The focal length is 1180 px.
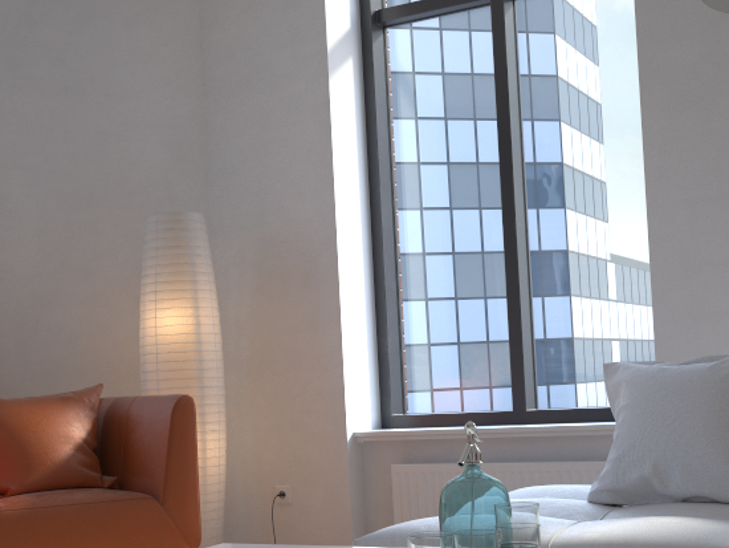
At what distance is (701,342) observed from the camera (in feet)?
14.3

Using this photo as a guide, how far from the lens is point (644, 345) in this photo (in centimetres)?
491

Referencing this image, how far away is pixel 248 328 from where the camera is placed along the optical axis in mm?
5223

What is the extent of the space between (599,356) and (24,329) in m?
2.47

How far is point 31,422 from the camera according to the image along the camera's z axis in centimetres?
411

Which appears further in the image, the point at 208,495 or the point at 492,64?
the point at 492,64

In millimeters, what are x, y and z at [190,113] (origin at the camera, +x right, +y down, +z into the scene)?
(-796, -729, 5381)

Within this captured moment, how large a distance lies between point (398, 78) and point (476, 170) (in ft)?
1.93

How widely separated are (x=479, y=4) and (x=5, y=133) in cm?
215

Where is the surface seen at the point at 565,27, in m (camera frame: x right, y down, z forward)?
(0.85, -1.04, 5.16)

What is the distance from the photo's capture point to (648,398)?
3311 millimetres

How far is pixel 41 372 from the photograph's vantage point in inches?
198

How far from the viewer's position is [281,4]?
5.25m

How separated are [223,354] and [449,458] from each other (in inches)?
44.6

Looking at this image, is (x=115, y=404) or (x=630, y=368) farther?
(x=115, y=404)

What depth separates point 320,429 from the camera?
16.5 feet

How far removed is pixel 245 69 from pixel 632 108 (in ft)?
5.52

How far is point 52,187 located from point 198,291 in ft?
2.95

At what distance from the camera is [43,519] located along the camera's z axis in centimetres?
372

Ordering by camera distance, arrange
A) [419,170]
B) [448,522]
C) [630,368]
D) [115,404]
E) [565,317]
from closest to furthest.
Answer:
[448,522] → [630,368] → [115,404] → [565,317] → [419,170]

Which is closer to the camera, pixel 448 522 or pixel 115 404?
pixel 448 522

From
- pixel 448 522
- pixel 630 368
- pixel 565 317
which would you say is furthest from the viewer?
pixel 565 317

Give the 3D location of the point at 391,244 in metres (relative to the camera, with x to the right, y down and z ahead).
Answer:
(0.12, -0.13, 5.42)
